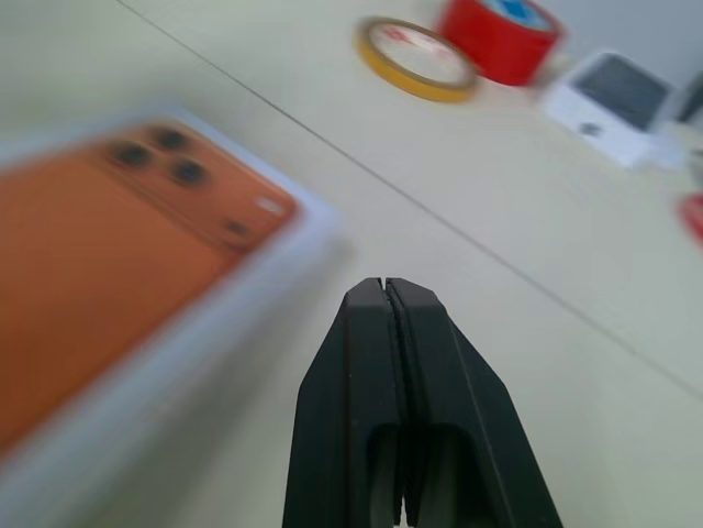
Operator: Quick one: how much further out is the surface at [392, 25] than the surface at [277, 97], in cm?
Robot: roughly 10.3 centimeters
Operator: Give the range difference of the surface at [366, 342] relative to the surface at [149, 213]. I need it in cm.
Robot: roughly -9.3 centimeters
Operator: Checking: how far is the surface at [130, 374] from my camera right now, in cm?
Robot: roughly 12.4 centimeters
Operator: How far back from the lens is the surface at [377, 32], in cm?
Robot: roughly 37.2 centimeters
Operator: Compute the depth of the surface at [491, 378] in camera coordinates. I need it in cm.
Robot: roughly 6.8 centimeters
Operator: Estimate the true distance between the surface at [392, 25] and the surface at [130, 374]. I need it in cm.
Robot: roughly 36.8 centimeters
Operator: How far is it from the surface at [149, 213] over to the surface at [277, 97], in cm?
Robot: roughly 14.8 centimeters
